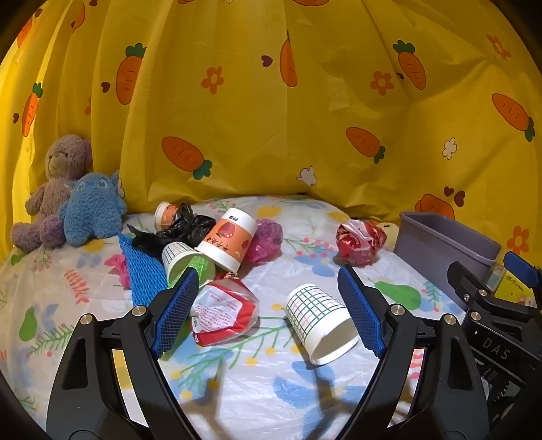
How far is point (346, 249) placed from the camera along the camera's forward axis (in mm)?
317

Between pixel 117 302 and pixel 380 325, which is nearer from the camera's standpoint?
pixel 380 325

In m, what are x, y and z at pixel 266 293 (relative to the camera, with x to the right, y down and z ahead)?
(-0.003, 0.109, 0.278)

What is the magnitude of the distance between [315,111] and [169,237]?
19.75 inches

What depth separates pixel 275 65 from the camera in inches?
15.38

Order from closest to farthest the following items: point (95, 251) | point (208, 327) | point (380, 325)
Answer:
point (380, 325)
point (208, 327)
point (95, 251)

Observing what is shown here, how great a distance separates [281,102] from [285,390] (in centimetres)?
52.2

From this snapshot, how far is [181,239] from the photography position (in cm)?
33.5

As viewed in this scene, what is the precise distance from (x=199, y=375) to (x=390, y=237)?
0.533 metres

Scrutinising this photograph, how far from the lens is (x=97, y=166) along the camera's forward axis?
429 millimetres

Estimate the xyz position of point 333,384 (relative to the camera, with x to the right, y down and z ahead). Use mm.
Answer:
(65, 168, 146)

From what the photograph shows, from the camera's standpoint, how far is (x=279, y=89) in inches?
16.52

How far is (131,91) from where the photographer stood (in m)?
0.390

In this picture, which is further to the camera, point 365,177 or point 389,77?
point 365,177

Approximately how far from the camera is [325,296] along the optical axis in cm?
19.8

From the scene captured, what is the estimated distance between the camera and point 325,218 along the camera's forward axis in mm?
481

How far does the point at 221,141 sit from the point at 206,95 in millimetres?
144
